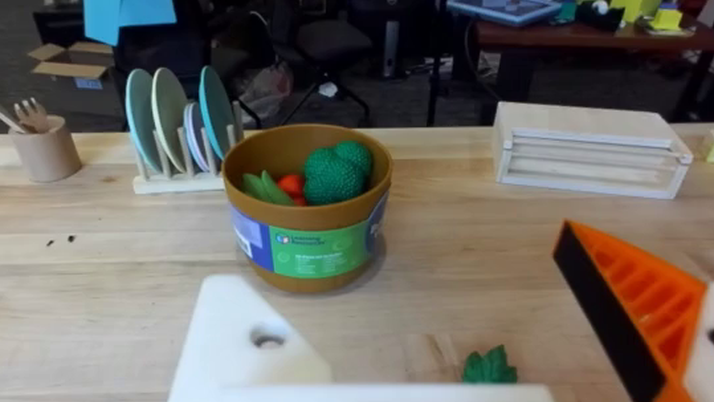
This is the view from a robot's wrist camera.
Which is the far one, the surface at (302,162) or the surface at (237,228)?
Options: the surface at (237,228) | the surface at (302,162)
the surface at (302,162)

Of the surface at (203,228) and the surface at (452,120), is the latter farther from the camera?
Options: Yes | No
Yes

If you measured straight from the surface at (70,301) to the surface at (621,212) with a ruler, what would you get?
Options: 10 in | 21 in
21 in

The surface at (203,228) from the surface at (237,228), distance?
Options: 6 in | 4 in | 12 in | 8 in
4 in

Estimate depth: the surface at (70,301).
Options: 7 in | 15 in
15 in

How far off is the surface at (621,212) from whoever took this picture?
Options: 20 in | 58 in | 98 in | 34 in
20 in

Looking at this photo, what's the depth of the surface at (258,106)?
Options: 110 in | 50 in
110 in

